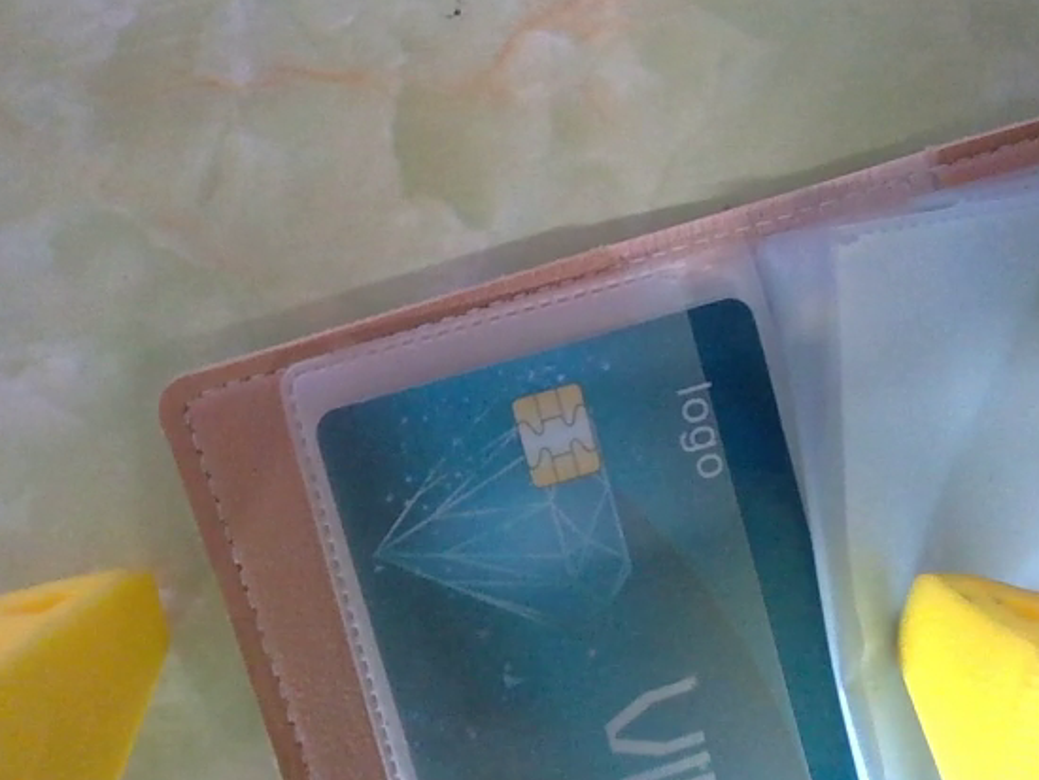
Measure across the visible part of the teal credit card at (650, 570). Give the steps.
True size ≈ 5.8 cm
Edge pixels: (371, 628), (808, 538)
Size in the image = √((808 − 371)² + (628 − 538)²) = 446 px
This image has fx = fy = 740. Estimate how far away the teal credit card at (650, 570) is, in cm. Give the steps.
Distance = focal length × true size ÷ size in the image = 740 × 5.8 ÷ 446 = 9.6 cm
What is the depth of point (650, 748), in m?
0.10
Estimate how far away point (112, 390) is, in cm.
9.6
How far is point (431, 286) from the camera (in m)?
0.10
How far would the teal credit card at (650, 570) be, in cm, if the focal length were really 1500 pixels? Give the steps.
Distance = focal length × true size ÷ size in the image = 1500 × 5.8 ÷ 446 = 19.5 cm
